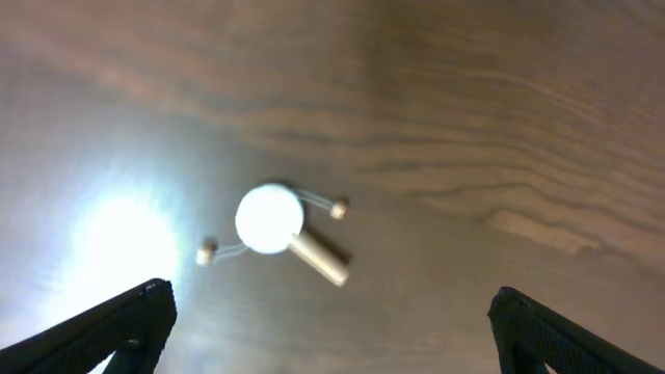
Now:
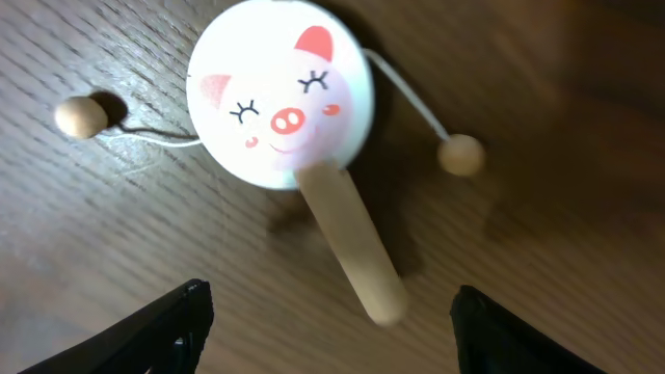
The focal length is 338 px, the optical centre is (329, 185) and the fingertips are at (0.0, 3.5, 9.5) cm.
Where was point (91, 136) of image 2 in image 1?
[210, 261]
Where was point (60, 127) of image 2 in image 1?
[198, 262]
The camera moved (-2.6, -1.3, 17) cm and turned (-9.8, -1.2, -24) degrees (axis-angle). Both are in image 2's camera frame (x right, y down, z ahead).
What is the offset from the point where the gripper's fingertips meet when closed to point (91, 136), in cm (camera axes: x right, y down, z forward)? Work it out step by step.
In image 1: (210, 261)
Lens distortion: small
Corrected for the turn = (210, 261) rotated by (9.8, 1.2, 24) degrees = (211, 151)
Disparity in x = 211 - 91 = 120 px
Pixels from centre = 211 - 329 = -118 px
Depth = (focal length × move right - pixels from centre × move ahead) / disparity = (338 × (-2.6) - (-118) × 17) / 120 = (-878.8 - (-2006)) / 120 = 1127.2 / 120 = 9.4 cm
Right of the camera = (x - centre x) × depth / focal length = (91 - 329) × 9.4 / 338 = -6.6 cm
Down from the camera = (y - centre y) × depth / focal length = (136 - 185) × 9.4 / 338 = -1.4 cm
From the fingertips = (right, down, depth) - fingertips = (-6.6, -1.4, 9.4) - (0.0, 3.5, 9.5) = (-6.6, -4.9, -0.1) cm
Would the fingertips close on that exact spot? no
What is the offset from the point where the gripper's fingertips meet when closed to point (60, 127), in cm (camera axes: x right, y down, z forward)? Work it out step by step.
In image 1: (198, 262)
Lens distortion: small
Corrected for the turn = (198, 262) rotated by (9.8, 1.2, 24) degrees = (199, 147)
Disparity in x = 199 - 60 = 139 px
Pixels from centre = 199 - 329 = -130 px
Depth = (focal length × move right - pixels from centre × move ahead) / disparity = (338 × (-2.6) - (-130) × 17) / 139 = (-878.8 - (-2210)) / 139 = 1331.2 / 139 = 9.6 cm
Right of the camera = (x - centre x) × depth / focal length = (60 - 329) × 9.6 / 338 = -7.6 cm
Down from the camera = (y - centre y) × depth / focal length = (127 - 185) × 9.6 / 338 = -1.6 cm
From the fingertips = (right, down, depth) - fingertips = (-7.6, -1.6, 9.6) - (0.0, 3.5, 9.5) = (-7.6, -5.1, 0.1) cm
Would the fingertips close on that exact spot? no
